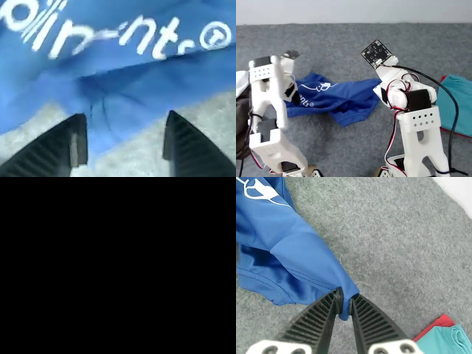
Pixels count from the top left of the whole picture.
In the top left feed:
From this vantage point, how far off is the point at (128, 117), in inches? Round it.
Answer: 7 in or so.
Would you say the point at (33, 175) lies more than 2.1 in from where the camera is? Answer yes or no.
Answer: yes
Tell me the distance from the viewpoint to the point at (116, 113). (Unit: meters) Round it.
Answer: Close to 0.17 m.
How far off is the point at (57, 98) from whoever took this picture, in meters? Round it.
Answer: Maybe 0.16 m.
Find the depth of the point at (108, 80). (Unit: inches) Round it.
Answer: 6 in from the camera.
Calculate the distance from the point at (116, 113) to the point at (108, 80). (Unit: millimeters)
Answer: Just about 17 mm.
